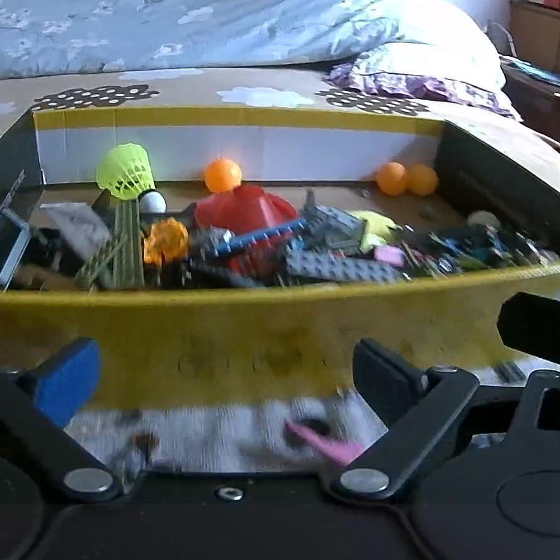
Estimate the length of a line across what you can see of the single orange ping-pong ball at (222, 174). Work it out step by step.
Physical size: about 4.3 cm
Edges: (203, 179), (241, 171)
Size in pixels = sqrt((241 - 203)^2 + (179 - 171)^2) = 39 px
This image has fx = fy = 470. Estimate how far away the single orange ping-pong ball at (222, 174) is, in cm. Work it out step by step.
Depth = focal length * physical size / size in pixels = 470 * 4.3 / 39 = 51.8 cm
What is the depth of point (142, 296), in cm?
21.6
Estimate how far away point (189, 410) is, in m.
0.259
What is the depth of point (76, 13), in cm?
129.4
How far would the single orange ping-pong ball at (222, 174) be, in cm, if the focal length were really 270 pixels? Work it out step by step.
Depth = focal length * physical size / size in pixels = 270 * 4.3 / 39 = 29.8 cm
